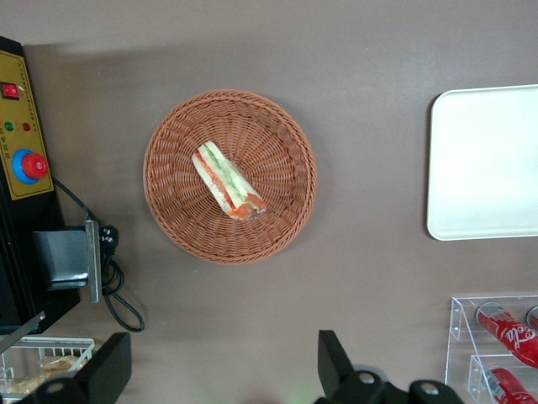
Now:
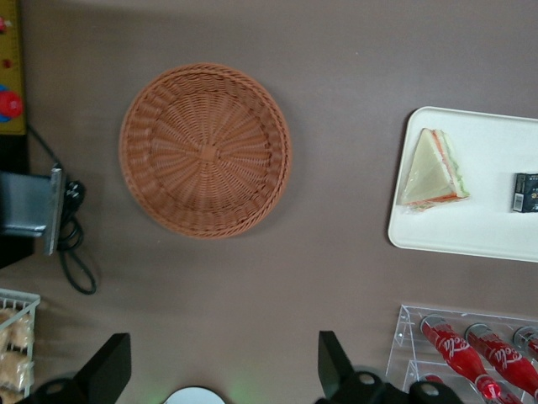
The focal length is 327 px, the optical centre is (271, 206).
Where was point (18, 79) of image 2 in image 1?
[39, 139]
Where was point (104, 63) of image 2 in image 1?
[115, 107]
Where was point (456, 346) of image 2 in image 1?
[520, 336]
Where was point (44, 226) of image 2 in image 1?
[86, 275]
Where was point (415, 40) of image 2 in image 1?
[426, 23]
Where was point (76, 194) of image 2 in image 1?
[110, 239]
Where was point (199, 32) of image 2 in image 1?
[202, 58]
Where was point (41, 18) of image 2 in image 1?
[50, 75]
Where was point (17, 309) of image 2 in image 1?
[75, 355]
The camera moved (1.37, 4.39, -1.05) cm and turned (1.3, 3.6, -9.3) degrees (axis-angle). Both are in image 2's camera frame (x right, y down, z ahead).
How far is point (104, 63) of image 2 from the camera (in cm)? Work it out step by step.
In image 1: (115, 107)
Lens distortion: small
Corrected for the turn = (115, 107) rotated by (-1.3, -3.6, 9.3) degrees = (109, 86)
Shift in y = 86 − 63 = 23 px
Pixels from centre = 86 − 206 = -120 px
Depth = (focal length × move down − pixels from centre × move ahead) / shift = (327 × 4.39 − (-120) × (-1.05)) / 23 = (1435.53 − 126) / 23 = 1309.53 / 23 = 56.9 cm
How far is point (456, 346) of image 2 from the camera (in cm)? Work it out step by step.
In image 1: (520, 336)
Lens distortion: small
Corrected for the turn = (520, 336) rotated by (-1.3, -3.6, 9.3) degrees = (468, 375)
Shift in y = 375 − 346 = 29 px
Pixels from centre = 375 − 206 = 169 px
Depth = (focal length × move down − pixels from centre × move ahead) / shift = (327 × 4.39 − 169 × (-1.05)) / 29 = (1435.53 − (-177.45)) / 29 = 1612.98 / 29 = 55.6 cm
